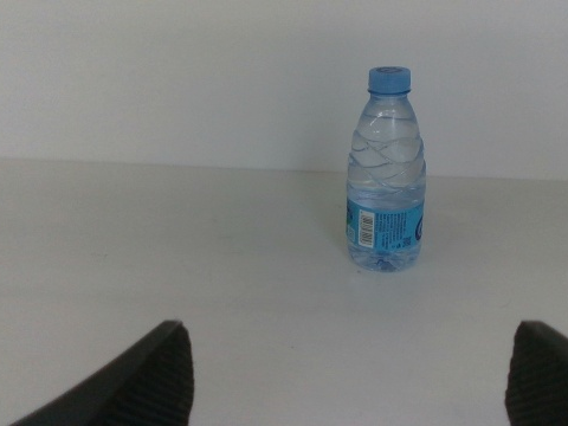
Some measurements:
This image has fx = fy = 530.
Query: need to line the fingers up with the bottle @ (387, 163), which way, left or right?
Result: Right.
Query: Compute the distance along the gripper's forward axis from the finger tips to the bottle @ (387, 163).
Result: 297 millimeters.
